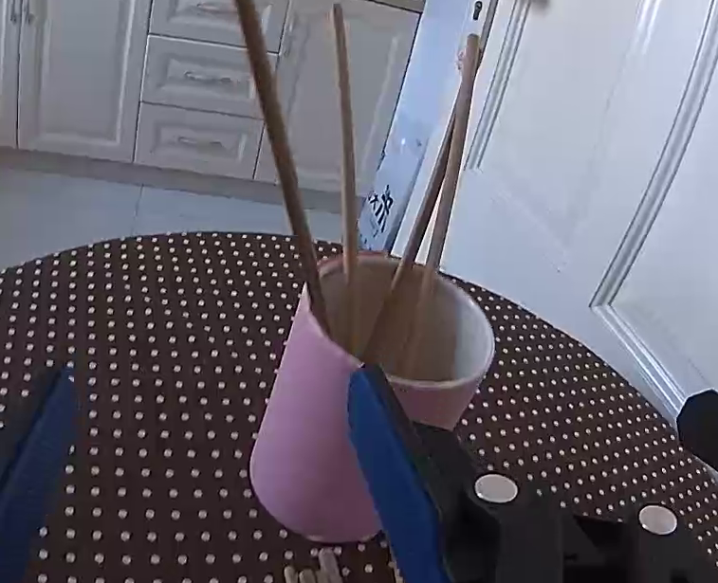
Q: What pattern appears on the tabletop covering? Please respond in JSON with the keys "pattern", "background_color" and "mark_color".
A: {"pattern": "polka dots", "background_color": "dark brown", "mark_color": "white"}
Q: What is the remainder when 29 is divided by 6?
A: The remainder when 29 is divided by 6 is 5.
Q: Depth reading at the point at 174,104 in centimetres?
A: around 162.2 centimetres
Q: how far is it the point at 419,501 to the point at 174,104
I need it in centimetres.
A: around 173.6 centimetres
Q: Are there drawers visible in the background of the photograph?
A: Yes, white drawers with handles are visible in the background.
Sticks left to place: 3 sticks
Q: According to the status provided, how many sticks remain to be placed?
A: According to the status, 3 sticks remain to be placed.
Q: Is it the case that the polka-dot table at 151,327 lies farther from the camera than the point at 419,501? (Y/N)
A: Y
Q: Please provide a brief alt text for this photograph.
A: A robotic gripper approaches a cup holding several thin sticks on a round table.
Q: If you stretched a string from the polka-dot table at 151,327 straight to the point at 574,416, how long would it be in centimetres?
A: around 27.9 centimetres
